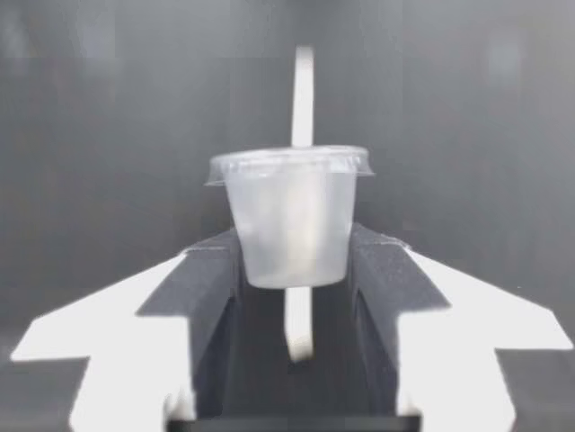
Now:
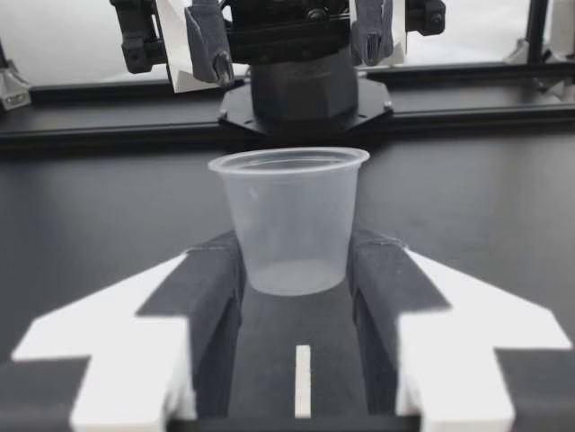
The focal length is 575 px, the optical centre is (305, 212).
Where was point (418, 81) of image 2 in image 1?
out of view
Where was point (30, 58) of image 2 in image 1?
out of view
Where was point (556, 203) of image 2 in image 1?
out of view
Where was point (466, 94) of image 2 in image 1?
out of view
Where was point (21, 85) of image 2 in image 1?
out of view
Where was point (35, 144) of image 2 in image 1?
out of view
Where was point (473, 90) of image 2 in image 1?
out of view
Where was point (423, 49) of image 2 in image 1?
out of view
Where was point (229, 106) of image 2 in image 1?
out of view
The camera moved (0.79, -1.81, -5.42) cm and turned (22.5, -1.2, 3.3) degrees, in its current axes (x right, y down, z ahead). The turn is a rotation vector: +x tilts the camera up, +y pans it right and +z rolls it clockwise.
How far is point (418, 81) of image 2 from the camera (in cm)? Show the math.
Match in image 1: out of view, so can't triangulate
Depth by eye ≈ 76.3 cm
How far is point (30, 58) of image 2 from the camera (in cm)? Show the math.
Match in image 1: out of view, so can't triangulate
Depth by eye ≈ 85.8 cm
